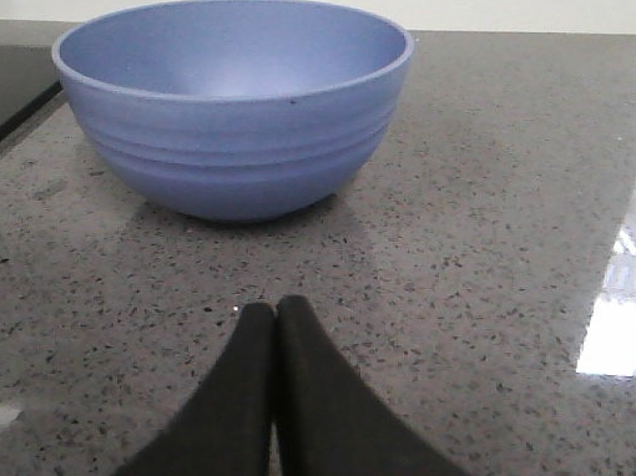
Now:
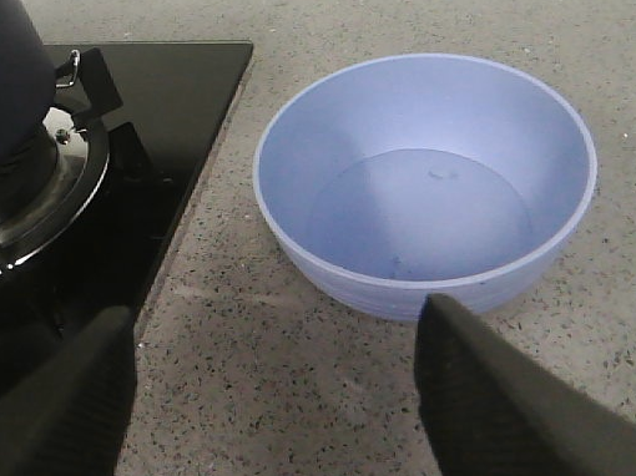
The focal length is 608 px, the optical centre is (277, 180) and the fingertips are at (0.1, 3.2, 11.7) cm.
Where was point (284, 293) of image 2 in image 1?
[83, 220]
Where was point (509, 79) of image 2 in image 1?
[335, 14]
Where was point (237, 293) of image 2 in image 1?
[23, 220]
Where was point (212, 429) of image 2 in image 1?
out of view
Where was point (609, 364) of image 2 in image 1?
[437, 266]
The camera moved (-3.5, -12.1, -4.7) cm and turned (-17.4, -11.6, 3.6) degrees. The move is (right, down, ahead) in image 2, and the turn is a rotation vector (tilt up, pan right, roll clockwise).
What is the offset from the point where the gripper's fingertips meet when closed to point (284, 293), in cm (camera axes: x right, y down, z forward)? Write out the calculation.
Match in image 1: (83, 220)
Lens distortion: small
Corrected for the turn = (83, 220) rotated by (17.4, 11.6, -3.6) degrees = (207, 43)
Parallax in y = 43 − 293 = -250 px
Pixels from centre = 43 − 180 = -137 px
Depth = (focal length × move down − pixels from centre × move ahead) / parallax = (608 × (-12.1) − (-137) × (-4.7)) / (-250) = (-7356.8 − 643.9) / (-250) = -8000.7 / (-250) = 32.0 cm
Right of the camera = (x − centre x) × depth / focal length = (284 − 277) × 32.0 / 608 = 0.4 cm
Down from the camera = (y − centre y) × depth / focal length = (293 − 180) × 32.0 / 608 = 5.9 cm
From the fingertips = (right, down, depth) − fingertips = (0.4, 5.9, 32.0) − (0.1, 3.2, 11.7) = (0.3, 2.7, 20.3) cm
If I closed now, would that point be between the fingertips? no
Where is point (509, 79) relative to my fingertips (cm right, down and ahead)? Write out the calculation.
Match in image 1: (335, 14)
Lens distortion: small
Corrected for the turn = (335, 14) rotated by (17.4, 11.6, -3.6) degrees = (464, -232)
Parallax in y = -232 − 79 = -311 px
Pixels from centre = -232 − 180 = -412 px
Depth = (focal length × move down − pixels from centre × move ahead) / parallax = (608 × (-12.1) − (-412) × (-4.7)) / (-311) = (-7356.8 − 1936.4) / (-311) = -9293.2 / (-311) = 29.9 cm
Right of the camera = (x − centre x) × depth / focal length = (509 − 277) × 29.9 / 608 = 11.4 cm
Down from the camera = (y − centre y) × depth / focal length = (79 − 180) × 29.9 / 608 = -5.0 cm
From the fingertips = (right, down, depth) − fingertips = (11.4, -5.0, 29.9) − (0.1, 3.2, 11.7) = (11.3, -8.2, 18.2) cm
If I closed now, would that point be between the fingertips? no
